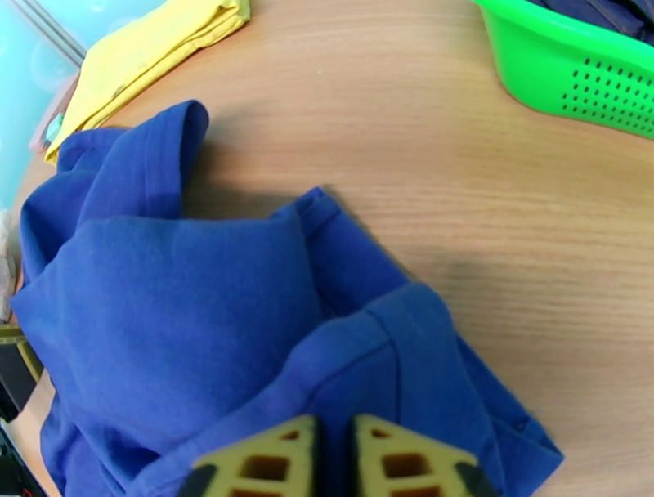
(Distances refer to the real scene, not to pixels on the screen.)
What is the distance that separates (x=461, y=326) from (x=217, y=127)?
0.737 ft

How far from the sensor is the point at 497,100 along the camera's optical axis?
0.616ft

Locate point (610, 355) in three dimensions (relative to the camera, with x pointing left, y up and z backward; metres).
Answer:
(-0.144, -0.051, -0.128)

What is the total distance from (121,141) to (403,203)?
0.194m

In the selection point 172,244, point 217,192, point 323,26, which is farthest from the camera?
point 323,26

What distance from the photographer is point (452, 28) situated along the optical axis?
0.713ft

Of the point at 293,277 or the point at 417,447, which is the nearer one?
the point at 417,447

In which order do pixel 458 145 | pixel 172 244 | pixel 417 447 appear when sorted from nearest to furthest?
pixel 417 447 → pixel 172 244 → pixel 458 145

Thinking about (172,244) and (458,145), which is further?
(458,145)

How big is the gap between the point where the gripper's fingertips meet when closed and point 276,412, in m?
0.020

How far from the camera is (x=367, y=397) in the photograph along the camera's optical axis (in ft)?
0.302

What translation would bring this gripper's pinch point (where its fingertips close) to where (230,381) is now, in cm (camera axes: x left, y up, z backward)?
(4.3, 0.2, -3.0)

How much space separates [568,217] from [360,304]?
0.413 feet

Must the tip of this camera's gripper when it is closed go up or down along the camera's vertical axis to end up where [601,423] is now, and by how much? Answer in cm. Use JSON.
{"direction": "down", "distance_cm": 3.7}

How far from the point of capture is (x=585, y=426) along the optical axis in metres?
0.121

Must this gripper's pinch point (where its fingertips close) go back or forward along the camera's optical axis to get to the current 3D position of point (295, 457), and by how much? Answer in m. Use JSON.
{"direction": "back", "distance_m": 0.024}

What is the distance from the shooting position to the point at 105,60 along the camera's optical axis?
0.347 m

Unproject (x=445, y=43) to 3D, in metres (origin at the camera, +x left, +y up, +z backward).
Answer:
(-0.084, 0.164, -0.213)

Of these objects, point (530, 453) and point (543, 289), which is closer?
point (530, 453)

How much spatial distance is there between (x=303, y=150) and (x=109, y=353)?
0.164 m

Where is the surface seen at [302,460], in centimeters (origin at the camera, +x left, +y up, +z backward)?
(0.7, -4.4, -6.5)

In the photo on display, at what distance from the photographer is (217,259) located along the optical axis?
0.139 meters

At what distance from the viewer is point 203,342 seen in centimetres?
12.4

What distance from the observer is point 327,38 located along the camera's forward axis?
248 mm

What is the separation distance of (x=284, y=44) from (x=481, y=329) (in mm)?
275

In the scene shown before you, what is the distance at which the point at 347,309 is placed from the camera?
0.170 metres

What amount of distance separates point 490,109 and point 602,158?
0.082 m
